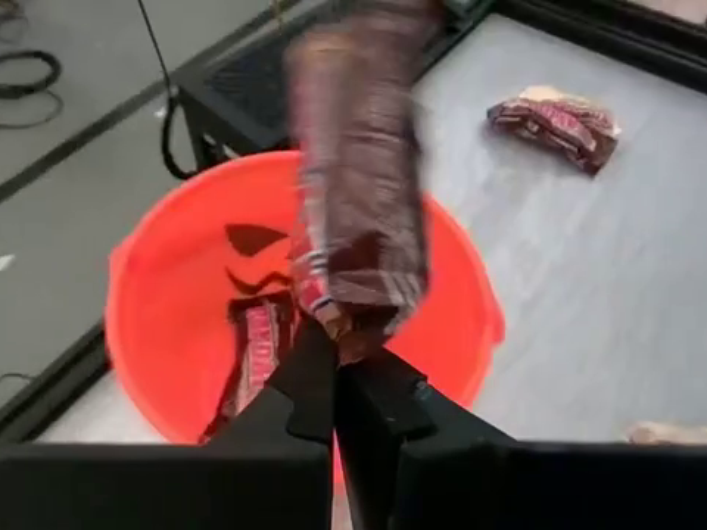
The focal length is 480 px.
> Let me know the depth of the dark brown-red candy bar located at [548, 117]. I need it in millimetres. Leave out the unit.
378
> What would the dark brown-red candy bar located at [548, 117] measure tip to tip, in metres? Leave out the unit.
0.089
